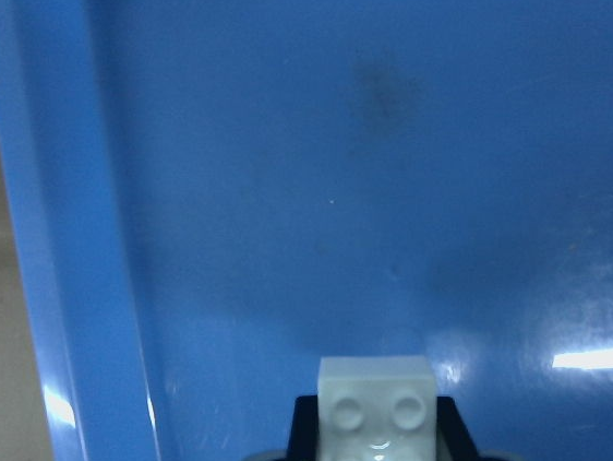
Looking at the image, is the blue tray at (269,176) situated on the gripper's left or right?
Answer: It's left for the blue tray at (269,176).
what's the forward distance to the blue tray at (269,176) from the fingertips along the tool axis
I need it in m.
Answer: 0.018 metres or so.
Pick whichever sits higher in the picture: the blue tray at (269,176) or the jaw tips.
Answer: The blue tray at (269,176) is higher in the picture.
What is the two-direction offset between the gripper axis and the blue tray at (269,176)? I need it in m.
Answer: Go 0.036 metres to the left and 0.078 metres up.
